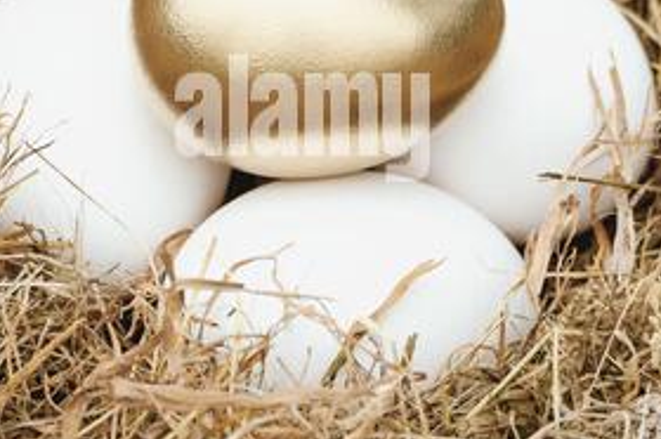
**Kindly provide the distance between the white egg at (350, 277) and the golden egg at (312, 31). I need it in cm.**
3.9

**What's the biggest dimension of the white egg at (350, 277)? I need it in cm.**
5.4

